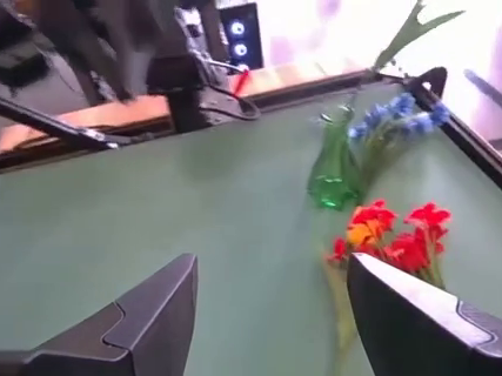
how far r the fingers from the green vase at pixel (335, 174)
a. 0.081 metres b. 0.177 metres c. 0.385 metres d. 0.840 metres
c
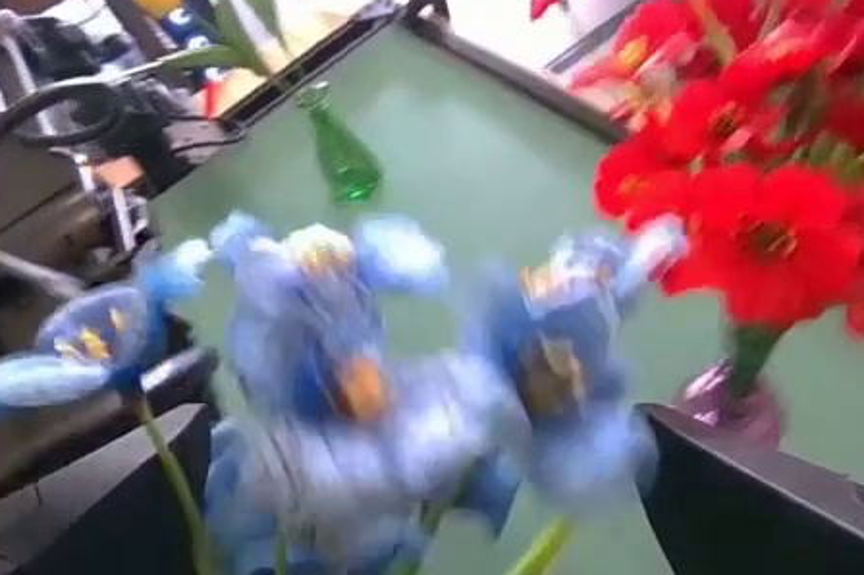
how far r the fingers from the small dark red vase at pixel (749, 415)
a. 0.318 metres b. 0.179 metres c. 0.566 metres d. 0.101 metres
a
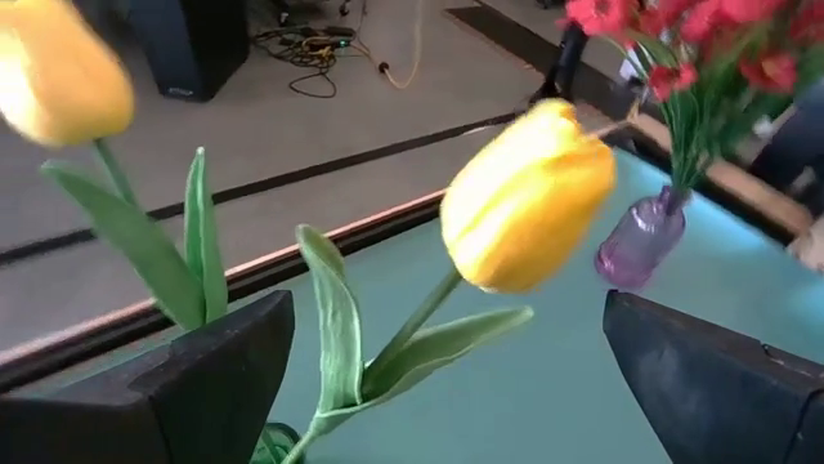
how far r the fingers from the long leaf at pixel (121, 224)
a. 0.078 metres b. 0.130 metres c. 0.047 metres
b
